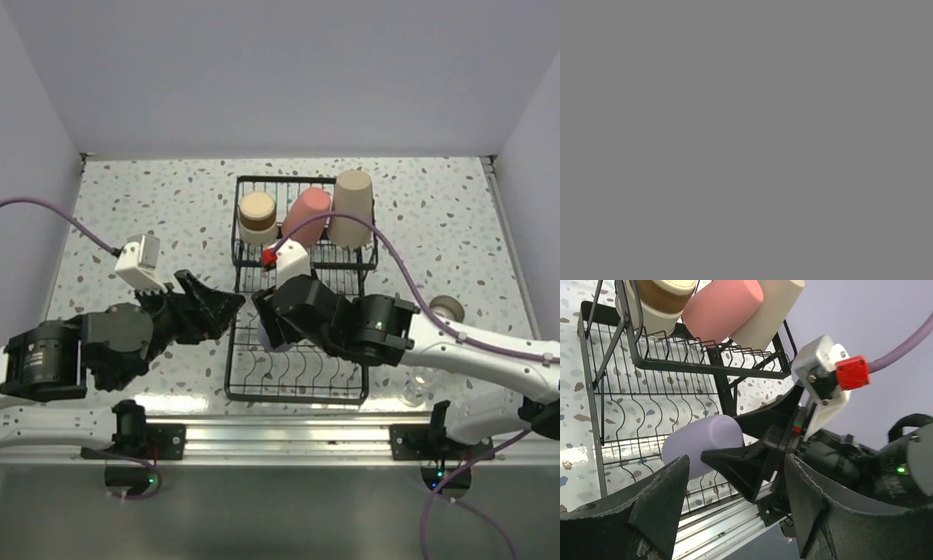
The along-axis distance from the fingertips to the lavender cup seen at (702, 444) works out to 78 millimeters.
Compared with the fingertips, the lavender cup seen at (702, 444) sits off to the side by 47 millimeters left.
